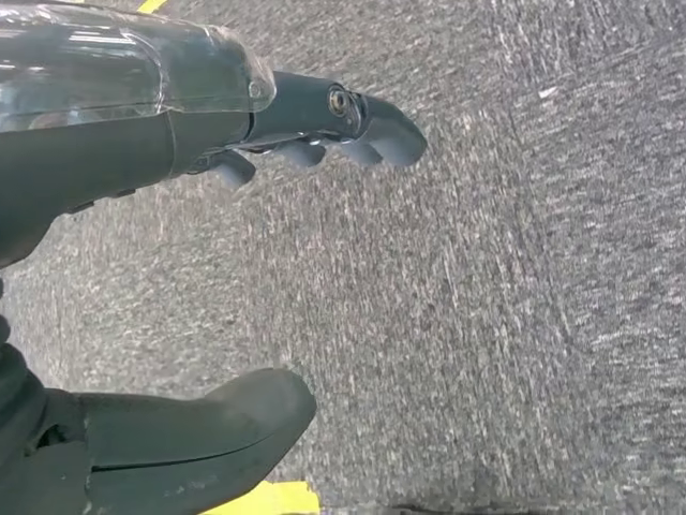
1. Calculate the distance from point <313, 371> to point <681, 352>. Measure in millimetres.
314 millimeters
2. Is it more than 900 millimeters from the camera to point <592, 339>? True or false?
False
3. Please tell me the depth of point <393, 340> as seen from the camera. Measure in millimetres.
453 millimeters
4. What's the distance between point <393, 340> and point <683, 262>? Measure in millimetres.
242 millimeters
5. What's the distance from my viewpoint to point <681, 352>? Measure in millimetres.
359 millimeters
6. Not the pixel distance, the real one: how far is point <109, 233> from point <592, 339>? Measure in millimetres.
622 millimeters
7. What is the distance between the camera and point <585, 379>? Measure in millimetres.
381 millimeters
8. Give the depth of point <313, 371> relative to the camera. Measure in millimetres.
484 millimeters
